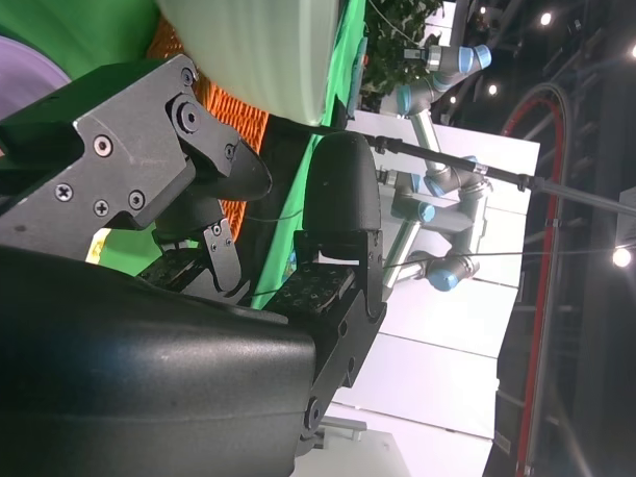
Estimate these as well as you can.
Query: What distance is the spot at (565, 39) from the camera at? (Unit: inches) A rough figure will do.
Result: 159 inches or so.
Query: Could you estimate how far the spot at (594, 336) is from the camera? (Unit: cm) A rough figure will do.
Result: It's about 318 centimetres away.
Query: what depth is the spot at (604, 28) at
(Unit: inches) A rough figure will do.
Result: That's 136 inches.
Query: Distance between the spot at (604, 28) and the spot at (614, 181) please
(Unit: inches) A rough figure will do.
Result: Around 57 inches, point to point.
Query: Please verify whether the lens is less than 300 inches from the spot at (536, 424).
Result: yes
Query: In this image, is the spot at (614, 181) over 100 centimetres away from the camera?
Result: yes
